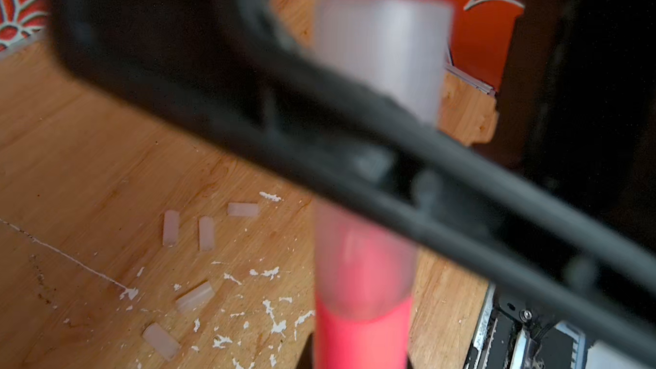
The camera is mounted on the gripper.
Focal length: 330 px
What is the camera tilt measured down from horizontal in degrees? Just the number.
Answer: 63
